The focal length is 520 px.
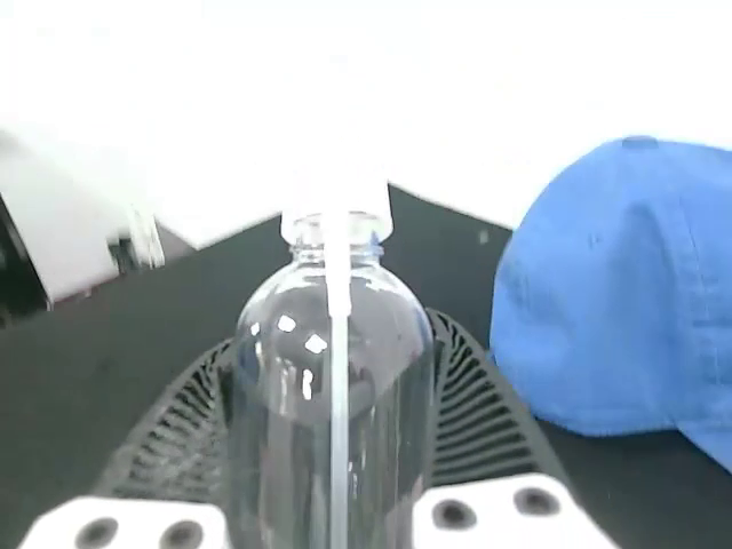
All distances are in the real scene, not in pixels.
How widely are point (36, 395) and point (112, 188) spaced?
92.8cm

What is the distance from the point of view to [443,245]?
1.514ft

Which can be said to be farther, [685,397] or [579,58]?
[579,58]

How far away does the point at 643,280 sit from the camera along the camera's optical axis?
0.739ft

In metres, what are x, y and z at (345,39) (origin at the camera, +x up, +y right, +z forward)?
(0.230, -0.013, 0.523)

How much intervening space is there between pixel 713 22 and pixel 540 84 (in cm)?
11.5

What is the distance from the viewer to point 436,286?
16.10 inches

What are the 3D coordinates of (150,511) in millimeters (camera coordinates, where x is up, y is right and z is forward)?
(-35, -30, 75)

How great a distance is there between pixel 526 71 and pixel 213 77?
0.493 metres

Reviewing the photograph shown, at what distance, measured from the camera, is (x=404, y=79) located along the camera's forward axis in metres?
0.489

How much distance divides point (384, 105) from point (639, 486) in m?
0.398

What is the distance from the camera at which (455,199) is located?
49.7 centimetres

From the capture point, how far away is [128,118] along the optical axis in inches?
40.97

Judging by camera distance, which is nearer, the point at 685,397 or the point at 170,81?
the point at 685,397

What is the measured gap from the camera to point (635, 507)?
233 mm

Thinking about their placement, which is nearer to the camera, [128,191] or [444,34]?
[444,34]

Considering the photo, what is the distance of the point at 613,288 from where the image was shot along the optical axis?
23.1 cm
